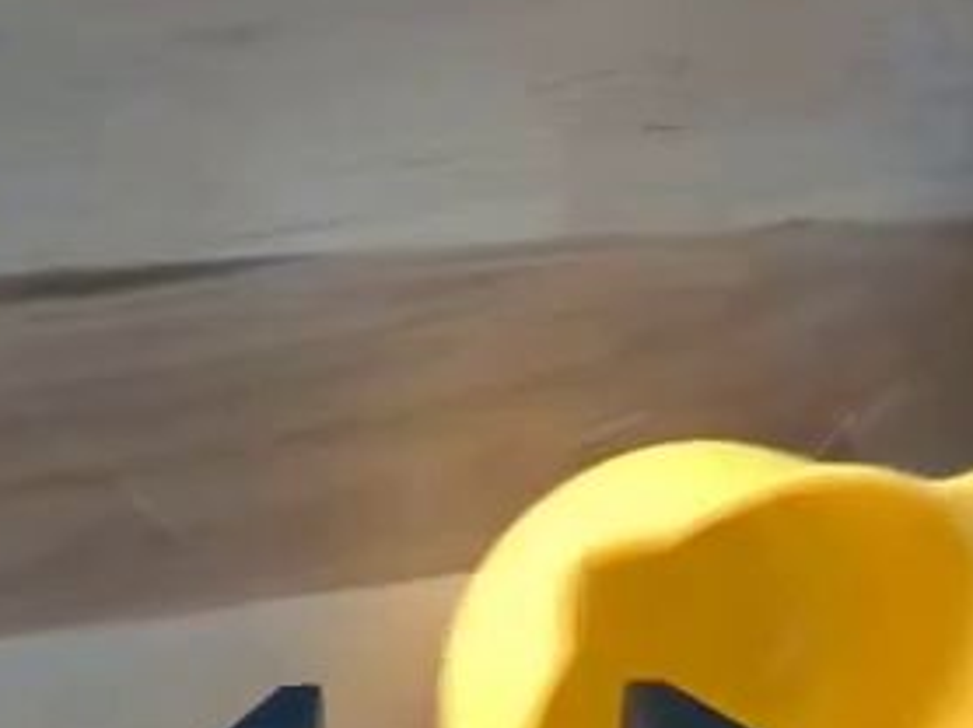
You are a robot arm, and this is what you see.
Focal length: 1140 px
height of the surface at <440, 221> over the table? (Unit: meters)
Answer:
0.000 meters
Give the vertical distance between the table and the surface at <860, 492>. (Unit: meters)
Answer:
0.037 meters
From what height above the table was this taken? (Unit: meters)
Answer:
0.144 meters
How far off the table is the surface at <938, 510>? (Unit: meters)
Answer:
0.039 meters
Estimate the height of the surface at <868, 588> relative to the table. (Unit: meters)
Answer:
0.030 meters
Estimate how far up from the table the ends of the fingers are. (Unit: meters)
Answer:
0.052 meters
